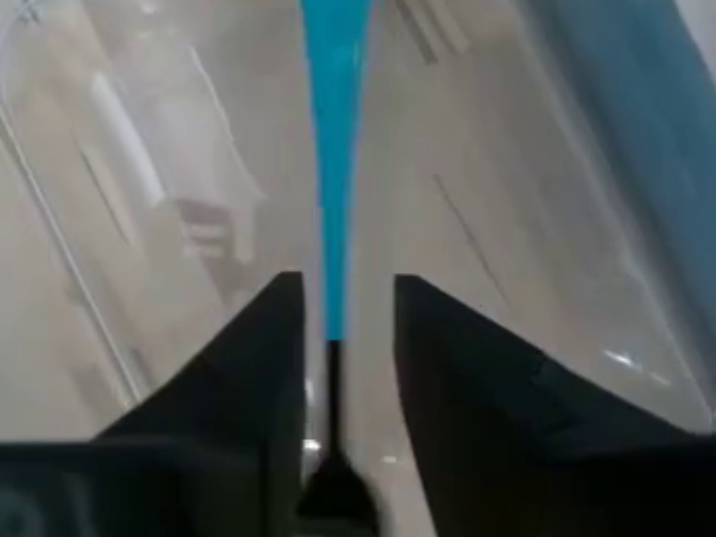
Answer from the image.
Operator: How far left or right should I steer the arm to line up with the teal fork near (x=333, y=121), in cm? Answer in a sentence.
Robot: I'd say 0.2 cm to the left.
Operator: How much distance separates the camera from the teal fork near (x=333, y=121), in cm? Tell me briefly.
Robot: 14.5 cm, roughly.
Operator: Homework: in the wrist camera image, how far above or below the gripper axis is the teal fork near (x=333, y=121), in cm? Answer in a sentence.
Robot: Nudge it 1.7 cm up.
